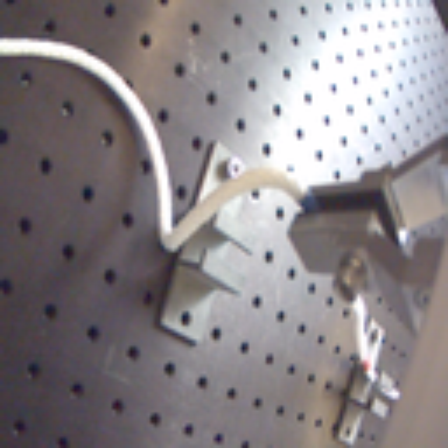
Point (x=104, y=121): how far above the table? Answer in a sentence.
Its height is 0.0 centimeters.

